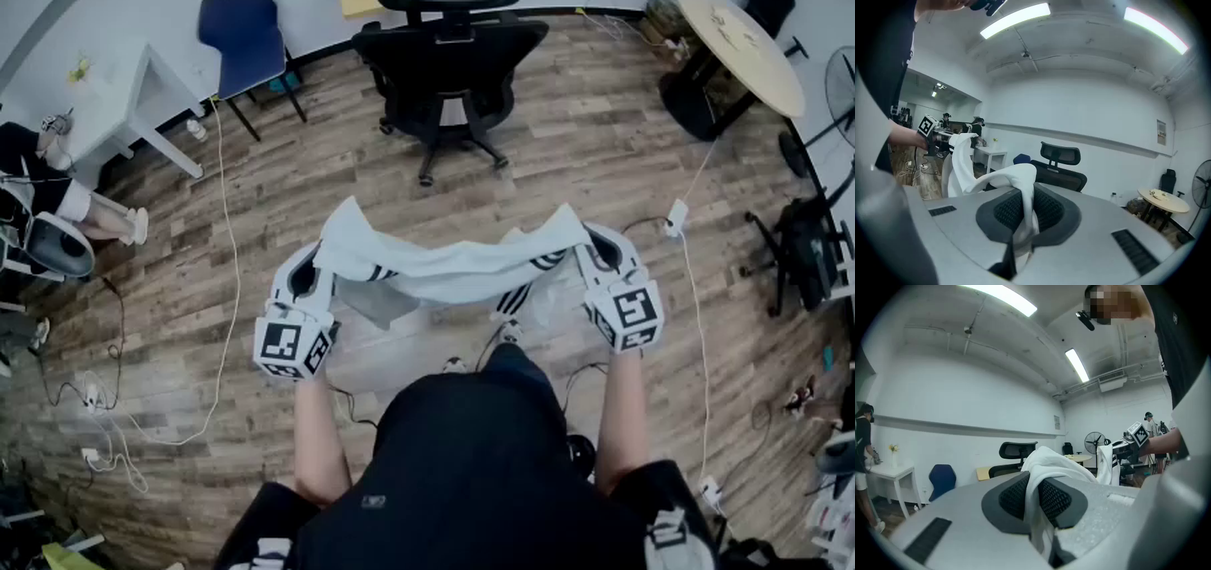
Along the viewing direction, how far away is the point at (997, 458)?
1.67 meters, roughly.
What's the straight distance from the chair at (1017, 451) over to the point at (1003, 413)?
That's roughly 1.37 meters.
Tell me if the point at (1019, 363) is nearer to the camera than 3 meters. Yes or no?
Yes
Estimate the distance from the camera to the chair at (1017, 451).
0.67 meters from the camera.
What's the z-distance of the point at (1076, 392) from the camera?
Its depth is about 3.52 meters.
